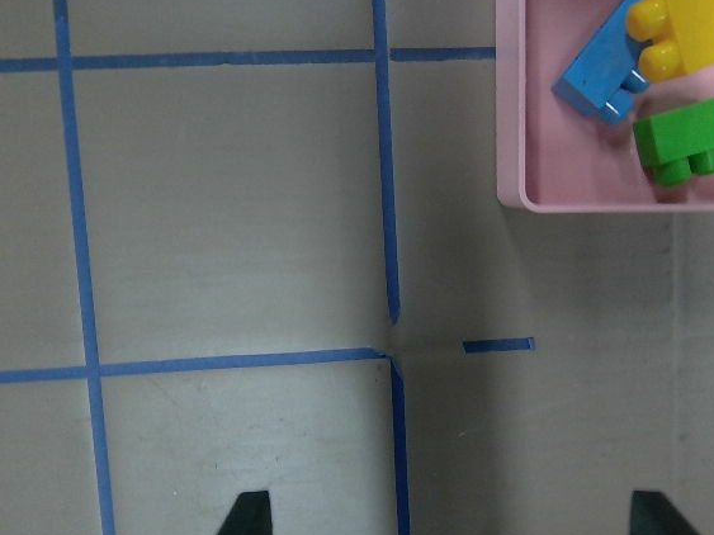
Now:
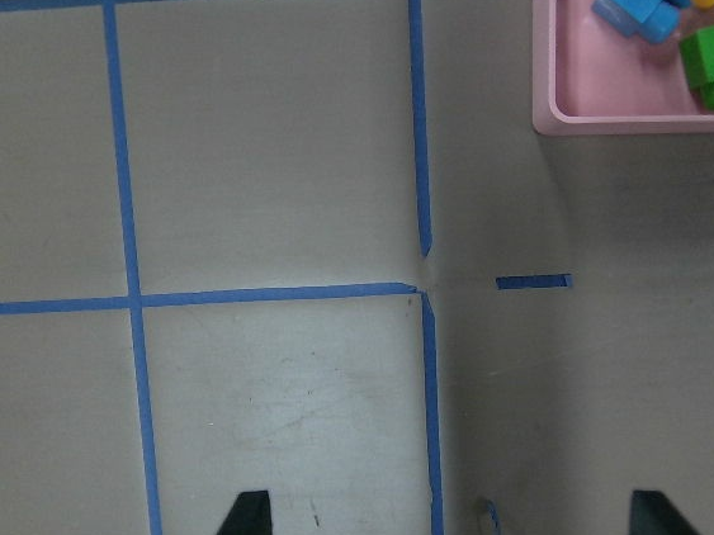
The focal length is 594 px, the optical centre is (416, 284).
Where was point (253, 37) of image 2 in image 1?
[220, 106]
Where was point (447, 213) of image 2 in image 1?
[415, 281]
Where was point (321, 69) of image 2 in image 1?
[290, 139]
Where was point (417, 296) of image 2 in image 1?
[386, 361]
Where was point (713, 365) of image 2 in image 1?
[665, 421]
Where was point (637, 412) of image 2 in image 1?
[595, 467]
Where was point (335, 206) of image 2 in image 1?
[304, 274]
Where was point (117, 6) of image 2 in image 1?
[74, 73]
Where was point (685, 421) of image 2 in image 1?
[639, 473]
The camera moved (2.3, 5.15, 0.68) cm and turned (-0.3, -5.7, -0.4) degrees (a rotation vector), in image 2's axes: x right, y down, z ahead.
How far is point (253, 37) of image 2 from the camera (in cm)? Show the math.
In image 1: (220, 106)
Lens distortion: small
Without the rotation = (220, 106) rotated by (0.3, 5.7, 0.4) degrees = (285, 106)
Shift in y = 106 - 37 = 69 px
Pixels from centre = 106 - 284 = -178 px
Depth = (focal length * move down - pixels from centre * move ahead) / shift = (594 * 5.15 - (-178) * 0.68) / 69 = (3059.1 - (-121.04)) / 69 = 3180.14 / 69 = 46.1 cm
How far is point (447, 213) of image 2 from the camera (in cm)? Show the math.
In image 1: (415, 281)
Lens distortion: small
Without the rotation = (415, 281) rotated by (0.3, 5.7, 0.4) degrees = (474, 278)
Shift in y = 278 - 213 = 65 px
Pixels from centre = 278 - 284 = -6 px
Depth = (focal length * move down - pixels from centre * move ahead) / shift = (594 * 5.15 - (-6) * 0.68) / 65 = (3059.1 - (-4.08)) / 65 = 3063.18 / 65 = 47.1 cm
